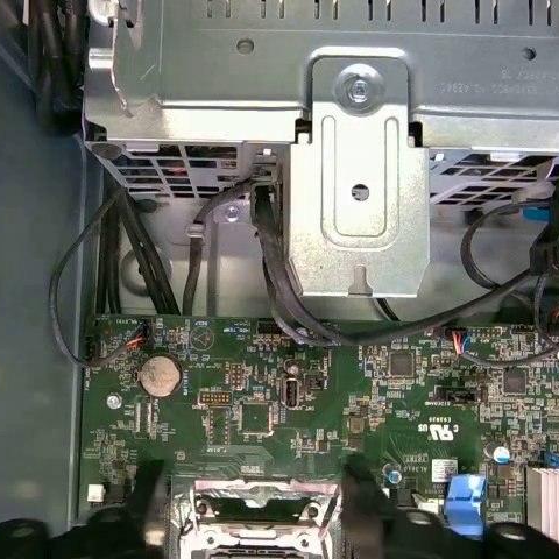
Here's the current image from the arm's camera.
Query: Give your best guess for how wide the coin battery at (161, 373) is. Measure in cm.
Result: I'd say 2.1 centimeters.
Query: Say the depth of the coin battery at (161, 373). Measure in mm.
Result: 230 millimeters from the camera.
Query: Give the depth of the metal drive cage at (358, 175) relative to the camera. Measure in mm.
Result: It's 158 millimeters away.
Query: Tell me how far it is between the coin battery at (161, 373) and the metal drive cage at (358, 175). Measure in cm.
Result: 13.4 centimeters
